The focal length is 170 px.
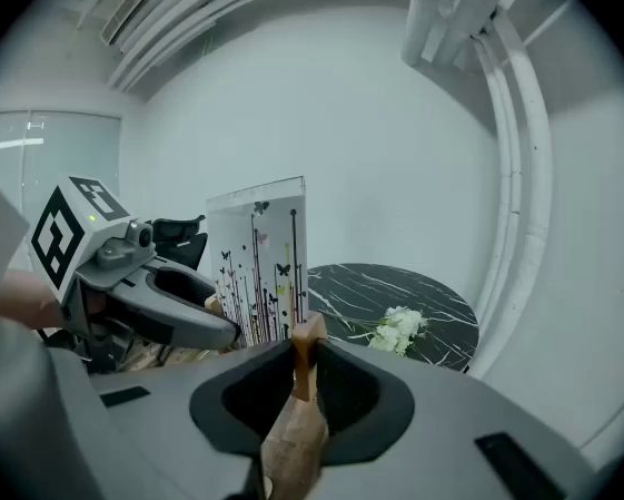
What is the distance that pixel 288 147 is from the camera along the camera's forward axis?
97.3 centimetres

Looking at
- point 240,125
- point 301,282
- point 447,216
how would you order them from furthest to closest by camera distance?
point 240,125
point 447,216
point 301,282

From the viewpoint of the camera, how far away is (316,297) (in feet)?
2.08

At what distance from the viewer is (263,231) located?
115mm

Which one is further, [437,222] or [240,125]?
[240,125]

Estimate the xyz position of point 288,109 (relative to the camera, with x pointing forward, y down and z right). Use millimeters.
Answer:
(911, -906, -144)

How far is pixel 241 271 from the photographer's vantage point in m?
0.12

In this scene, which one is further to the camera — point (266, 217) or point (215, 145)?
point (215, 145)

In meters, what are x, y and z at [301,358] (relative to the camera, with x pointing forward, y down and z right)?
(0.100, 0.072, -0.006)

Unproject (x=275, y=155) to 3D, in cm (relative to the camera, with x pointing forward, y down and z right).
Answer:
(100.9, -61.8, -23.5)

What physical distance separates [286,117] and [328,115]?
27.4 cm

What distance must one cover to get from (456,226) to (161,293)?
1.18m

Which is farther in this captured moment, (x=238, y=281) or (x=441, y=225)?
(x=441, y=225)

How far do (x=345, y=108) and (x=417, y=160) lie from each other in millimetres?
509

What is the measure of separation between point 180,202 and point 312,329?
187.3 centimetres

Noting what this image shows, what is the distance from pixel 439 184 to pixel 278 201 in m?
1.04

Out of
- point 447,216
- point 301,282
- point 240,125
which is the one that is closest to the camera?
point 301,282

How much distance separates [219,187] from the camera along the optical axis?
3.899 ft

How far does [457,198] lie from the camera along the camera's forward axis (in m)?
0.76

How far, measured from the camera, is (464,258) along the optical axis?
0.81 m

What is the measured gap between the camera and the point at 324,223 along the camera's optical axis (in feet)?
3.35

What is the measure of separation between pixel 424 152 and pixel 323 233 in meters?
0.75

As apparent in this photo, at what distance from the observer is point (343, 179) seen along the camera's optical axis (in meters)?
0.93
